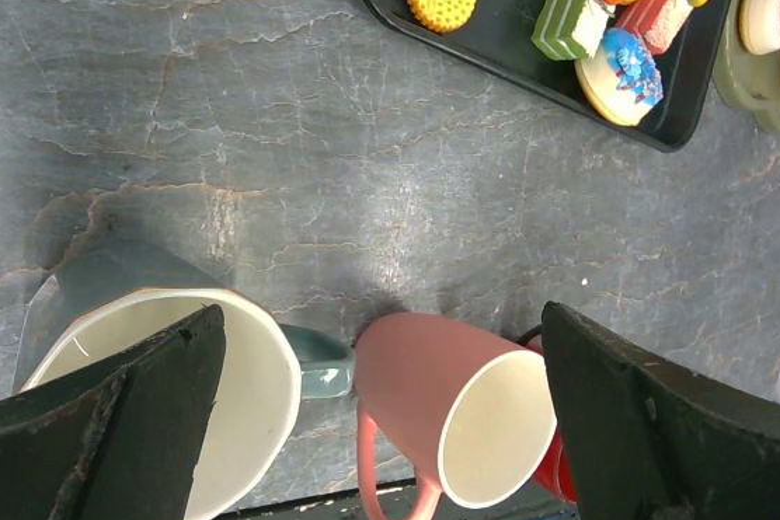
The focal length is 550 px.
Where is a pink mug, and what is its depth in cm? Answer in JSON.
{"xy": [453, 391], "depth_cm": 25.1}
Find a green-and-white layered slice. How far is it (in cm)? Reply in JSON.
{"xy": [571, 23], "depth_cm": 34.3}
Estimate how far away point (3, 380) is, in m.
0.236
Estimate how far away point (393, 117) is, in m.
0.321
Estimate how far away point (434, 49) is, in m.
0.327
